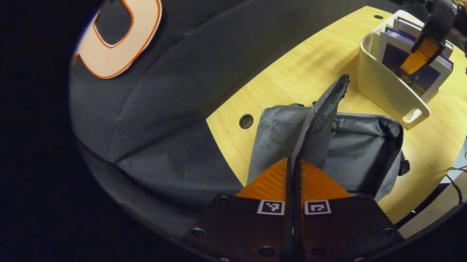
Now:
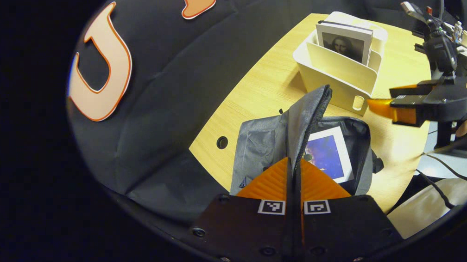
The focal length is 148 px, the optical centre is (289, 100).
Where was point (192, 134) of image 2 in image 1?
[214, 104]
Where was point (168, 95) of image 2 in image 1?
[197, 59]
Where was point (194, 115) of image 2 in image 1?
[221, 85]
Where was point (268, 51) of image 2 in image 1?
[318, 33]
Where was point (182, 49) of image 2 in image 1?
[226, 9]
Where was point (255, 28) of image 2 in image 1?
[311, 5]
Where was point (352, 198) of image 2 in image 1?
on the gripper
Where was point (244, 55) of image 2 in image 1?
[292, 31]
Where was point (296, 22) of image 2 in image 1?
[351, 10]
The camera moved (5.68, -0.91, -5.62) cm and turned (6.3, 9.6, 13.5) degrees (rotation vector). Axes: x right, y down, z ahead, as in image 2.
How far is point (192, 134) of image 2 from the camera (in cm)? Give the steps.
In image 1: (214, 104)
Lens distortion: too large to triangulate
Depth ≈ 50.8 cm
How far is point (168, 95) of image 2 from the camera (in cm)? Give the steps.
In image 1: (197, 59)
Lens distortion: too large to triangulate
Depth ≈ 34.9 cm
